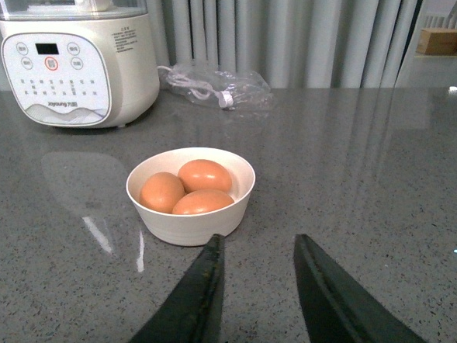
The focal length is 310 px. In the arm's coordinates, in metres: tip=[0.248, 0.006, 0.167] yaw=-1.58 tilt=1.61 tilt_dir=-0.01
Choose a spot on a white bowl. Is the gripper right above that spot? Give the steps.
White bowl: pixel (190, 230)
Spot straight below the gripper: below the picture
Gap right in the picture ~ -0.042 m
Gap up in the picture ~ 0.121 m
Picture right, in the arm's axes = (cos(yaw), sin(yaw)) = (cos(-1.58), sin(-1.58)) = (-0.009, -1.000)
Picture up, in the arm's axes = (-sin(yaw), cos(yaw)) = (1.000, -0.009)
Move = gap right * picture right + gap up * picture up = -0.042 * (-0.009, -1.000) + 0.121 * (1.000, -0.009) = (0.121, 0.041) m
New position = tip + move = (0.248, 0.006) + (0.121, 0.041) = (0.369, 0.047) m
Length of the move = sqrt(0.121**2 + 0.041**2) = 0.128 m
Lined up (within 0.02 m)? 0.128 >= 0.02, so no
